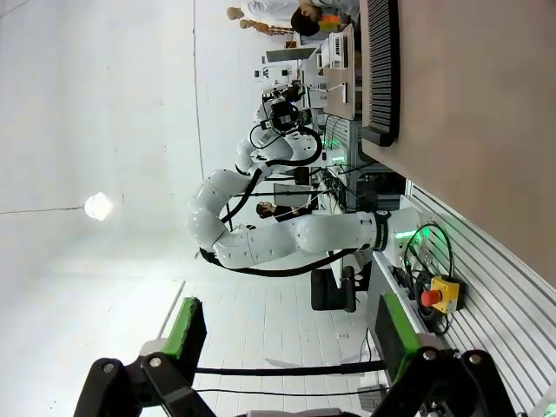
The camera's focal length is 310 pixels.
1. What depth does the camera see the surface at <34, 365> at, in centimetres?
238.2 centimetres
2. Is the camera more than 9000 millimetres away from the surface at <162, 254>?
no
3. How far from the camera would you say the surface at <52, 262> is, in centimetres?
432.1 centimetres
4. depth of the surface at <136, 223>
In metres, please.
5.343 metres
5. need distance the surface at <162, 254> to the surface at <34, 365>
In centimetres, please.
273.2 centimetres
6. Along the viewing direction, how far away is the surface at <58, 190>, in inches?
182.6 inches
